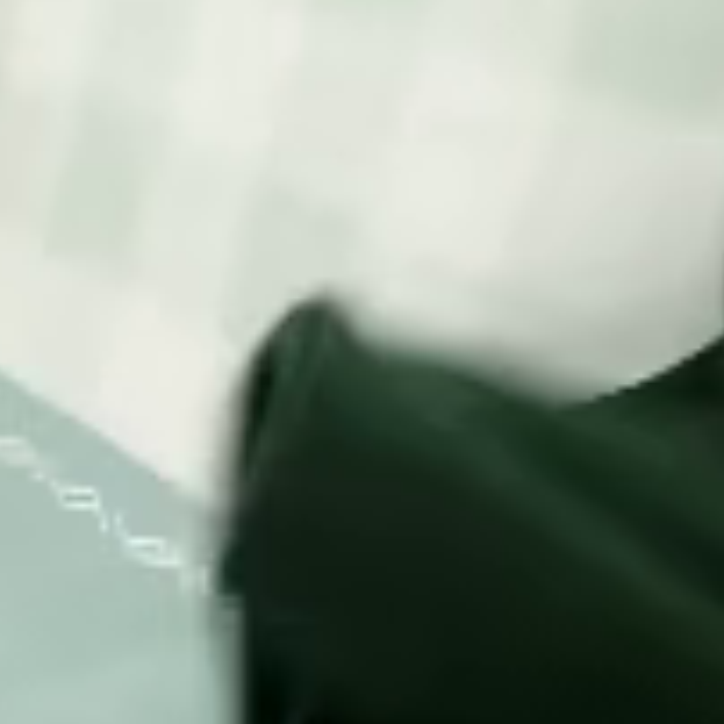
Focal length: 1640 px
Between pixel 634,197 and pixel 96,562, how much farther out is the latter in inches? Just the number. 4.7
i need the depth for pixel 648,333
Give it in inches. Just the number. 12.0
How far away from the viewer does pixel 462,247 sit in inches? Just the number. 13.4
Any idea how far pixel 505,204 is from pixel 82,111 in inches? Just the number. 6.0
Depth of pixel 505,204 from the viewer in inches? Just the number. 13.1
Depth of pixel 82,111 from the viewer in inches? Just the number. 17.3
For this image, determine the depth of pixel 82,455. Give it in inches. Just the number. 17.1
